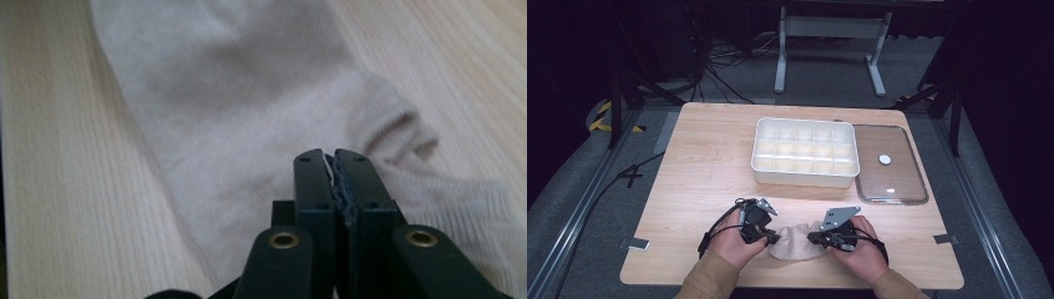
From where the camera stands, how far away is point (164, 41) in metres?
0.143

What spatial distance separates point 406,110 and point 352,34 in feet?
0.192

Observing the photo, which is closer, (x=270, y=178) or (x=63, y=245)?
(x=270, y=178)

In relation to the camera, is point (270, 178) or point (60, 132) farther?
point (60, 132)

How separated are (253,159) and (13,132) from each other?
0.104m

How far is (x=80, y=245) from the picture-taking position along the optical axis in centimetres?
12.8

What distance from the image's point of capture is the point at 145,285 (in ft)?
0.392

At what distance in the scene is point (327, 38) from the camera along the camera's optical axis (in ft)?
0.422

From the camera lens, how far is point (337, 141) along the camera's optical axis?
109mm

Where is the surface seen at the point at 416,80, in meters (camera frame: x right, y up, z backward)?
(0.061, 0.027, -0.140)

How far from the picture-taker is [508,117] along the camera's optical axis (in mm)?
128

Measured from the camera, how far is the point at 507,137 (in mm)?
125

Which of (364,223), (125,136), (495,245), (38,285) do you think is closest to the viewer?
(364,223)

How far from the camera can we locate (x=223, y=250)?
106 mm

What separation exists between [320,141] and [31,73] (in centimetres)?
13.1

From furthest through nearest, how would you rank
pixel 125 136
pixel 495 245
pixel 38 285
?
pixel 125 136
pixel 38 285
pixel 495 245

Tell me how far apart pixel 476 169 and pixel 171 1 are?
5.22 inches

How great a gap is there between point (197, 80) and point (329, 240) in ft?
0.276

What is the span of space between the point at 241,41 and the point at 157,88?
35 mm

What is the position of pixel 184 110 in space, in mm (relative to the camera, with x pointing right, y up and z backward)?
(-27, 13, -131)

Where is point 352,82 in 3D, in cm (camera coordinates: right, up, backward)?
(3.1, 2.3, -12.3)

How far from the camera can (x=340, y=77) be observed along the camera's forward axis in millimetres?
126

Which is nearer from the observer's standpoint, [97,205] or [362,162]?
[362,162]
